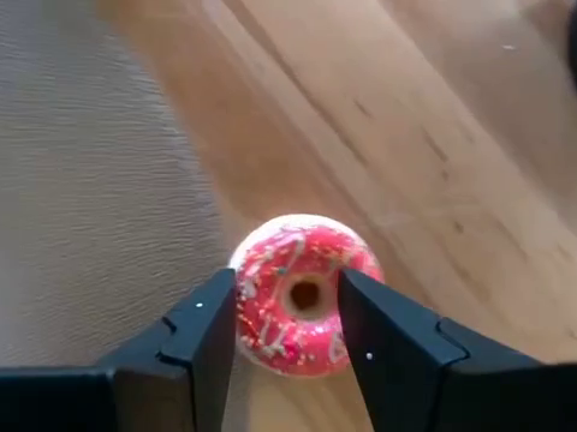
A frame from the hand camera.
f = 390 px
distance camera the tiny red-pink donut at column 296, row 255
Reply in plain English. The camera is 109 mm from the tiny red-pink donut at column 296, row 255.
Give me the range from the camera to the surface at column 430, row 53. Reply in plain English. 148 mm.
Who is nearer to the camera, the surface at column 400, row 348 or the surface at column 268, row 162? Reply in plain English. I'd say the surface at column 400, row 348.
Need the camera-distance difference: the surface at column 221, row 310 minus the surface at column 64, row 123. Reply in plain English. Roughly -42 mm.
